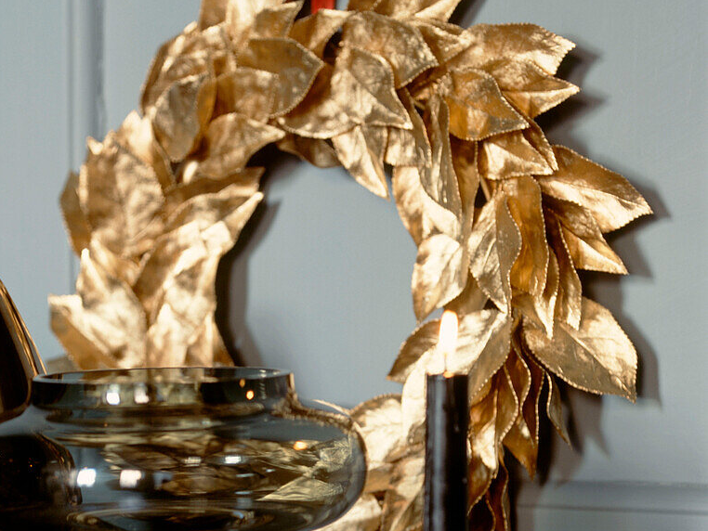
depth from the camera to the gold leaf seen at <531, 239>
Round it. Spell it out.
One hundred five centimetres.

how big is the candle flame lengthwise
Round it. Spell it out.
Three centimetres.

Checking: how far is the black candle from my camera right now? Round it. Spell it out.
Eighty-seven centimetres.

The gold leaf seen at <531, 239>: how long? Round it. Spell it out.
Nine centimetres.

